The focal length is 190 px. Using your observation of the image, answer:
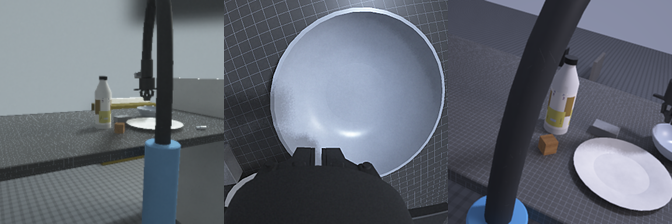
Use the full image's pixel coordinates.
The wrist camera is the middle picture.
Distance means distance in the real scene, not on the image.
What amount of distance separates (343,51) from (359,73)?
26mm

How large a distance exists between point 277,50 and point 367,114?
10.7 centimetres

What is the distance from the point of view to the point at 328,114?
0.189 m

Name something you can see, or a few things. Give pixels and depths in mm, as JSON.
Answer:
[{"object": "bowl", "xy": [359, 89], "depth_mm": 185}]

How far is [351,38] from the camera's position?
0.520 feet

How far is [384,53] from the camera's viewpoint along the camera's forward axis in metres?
0.171

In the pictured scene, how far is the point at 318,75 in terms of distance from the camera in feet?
0.571

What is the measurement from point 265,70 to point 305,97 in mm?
47

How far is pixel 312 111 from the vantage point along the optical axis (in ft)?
0.595

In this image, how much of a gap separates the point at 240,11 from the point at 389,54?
0.476 ft

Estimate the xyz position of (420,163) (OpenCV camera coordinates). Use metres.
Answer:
(0.113, 0.067, 0.233)

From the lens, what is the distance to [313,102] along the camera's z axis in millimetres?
181

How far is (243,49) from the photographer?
0.160 metres

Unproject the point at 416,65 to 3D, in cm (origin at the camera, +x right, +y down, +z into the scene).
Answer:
(7.5, -4.2, 16.4)

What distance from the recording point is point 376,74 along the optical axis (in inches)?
7.15
